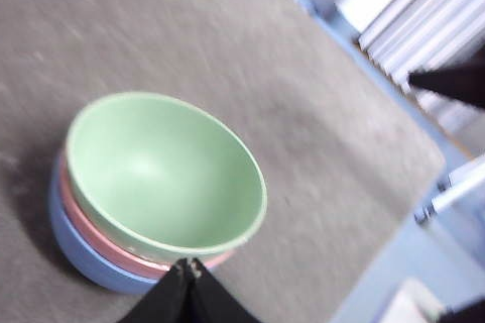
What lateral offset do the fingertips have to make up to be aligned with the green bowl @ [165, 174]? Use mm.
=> 20 mm to the left to line up with the green bowl @ [165, 174].
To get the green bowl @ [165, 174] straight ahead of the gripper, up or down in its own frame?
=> In the gripper's own frame, the vertical direction toward the green bowl @ [165, 174] is down.
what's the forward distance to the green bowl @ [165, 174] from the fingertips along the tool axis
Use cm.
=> The green bowl @ [165, 174] is 27.5 cm ahead.
